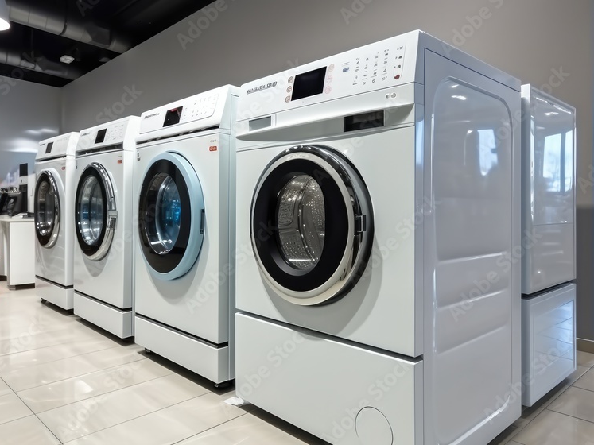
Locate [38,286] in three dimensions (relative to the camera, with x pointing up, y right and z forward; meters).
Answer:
(-0.61, -2.45, 4.08)

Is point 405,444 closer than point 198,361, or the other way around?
point 405,444

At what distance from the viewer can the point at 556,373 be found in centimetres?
201

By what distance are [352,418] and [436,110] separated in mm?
1069

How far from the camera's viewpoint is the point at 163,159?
2369 mm

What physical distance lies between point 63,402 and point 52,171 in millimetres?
2416

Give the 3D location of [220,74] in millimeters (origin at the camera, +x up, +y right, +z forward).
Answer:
(1627, -835, 4668)

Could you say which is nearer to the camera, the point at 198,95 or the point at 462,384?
the point at 462,384

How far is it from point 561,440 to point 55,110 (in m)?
8.77

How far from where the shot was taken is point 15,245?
4.76 m

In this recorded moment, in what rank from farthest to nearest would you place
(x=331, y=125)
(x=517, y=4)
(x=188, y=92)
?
(x=188, y=92)
(x=517, y=4)
(x=331, y=125)

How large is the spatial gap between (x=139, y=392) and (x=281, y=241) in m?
1.09

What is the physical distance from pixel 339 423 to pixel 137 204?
182cm

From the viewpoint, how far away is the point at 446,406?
1385mm

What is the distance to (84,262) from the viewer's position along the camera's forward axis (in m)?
3.23

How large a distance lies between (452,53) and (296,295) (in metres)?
1.01

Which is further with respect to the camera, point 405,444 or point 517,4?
point 517,4

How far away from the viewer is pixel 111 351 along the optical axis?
2741 mm

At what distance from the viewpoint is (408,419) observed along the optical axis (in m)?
1.28

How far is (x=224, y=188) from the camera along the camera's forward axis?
2132 mm

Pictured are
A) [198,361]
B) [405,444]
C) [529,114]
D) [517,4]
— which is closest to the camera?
[405,444]

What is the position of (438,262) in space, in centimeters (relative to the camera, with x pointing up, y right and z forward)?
(-13, 46, 137)

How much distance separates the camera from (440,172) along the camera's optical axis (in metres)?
1.39
